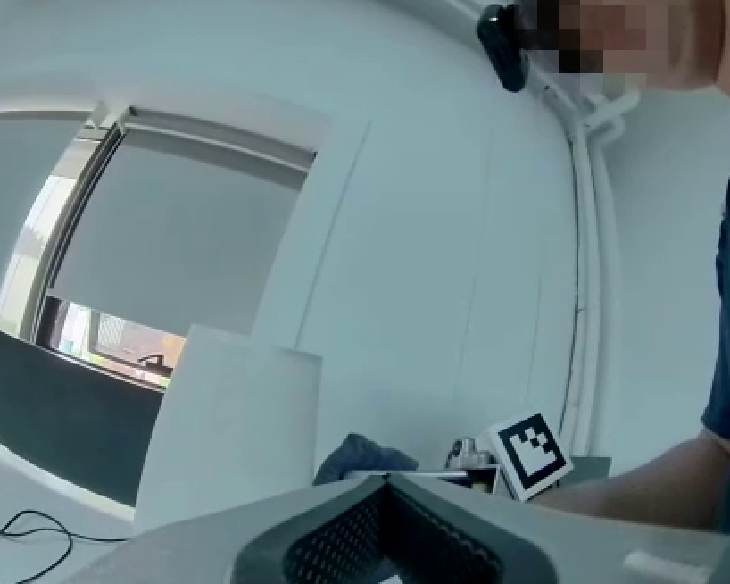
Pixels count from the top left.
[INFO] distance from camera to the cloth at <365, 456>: 203 millimetres.
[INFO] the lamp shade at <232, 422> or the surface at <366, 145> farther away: The surface at <366, 145>.
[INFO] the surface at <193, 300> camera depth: 726 millimetres.
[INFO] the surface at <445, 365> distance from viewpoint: 671 millimetres.
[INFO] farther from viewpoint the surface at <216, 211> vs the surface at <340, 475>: The surface at <216, 211>.
